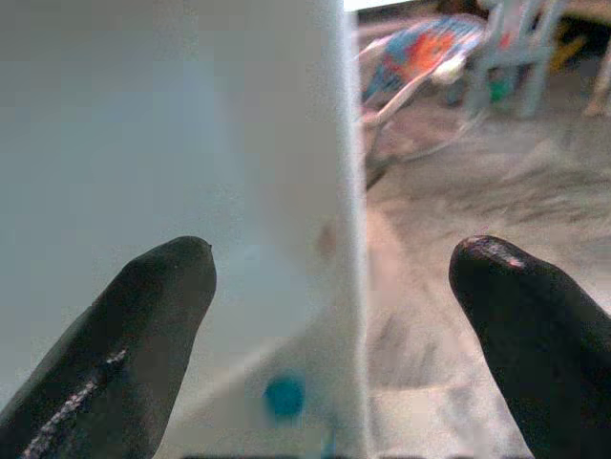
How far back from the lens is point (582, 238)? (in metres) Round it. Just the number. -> 1.04
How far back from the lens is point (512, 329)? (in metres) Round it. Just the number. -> 0.08
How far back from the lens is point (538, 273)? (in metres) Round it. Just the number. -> 0.08
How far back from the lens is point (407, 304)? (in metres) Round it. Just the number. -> 0.95
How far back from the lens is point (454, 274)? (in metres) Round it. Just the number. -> 0.10
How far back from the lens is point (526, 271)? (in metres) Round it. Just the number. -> 0.08
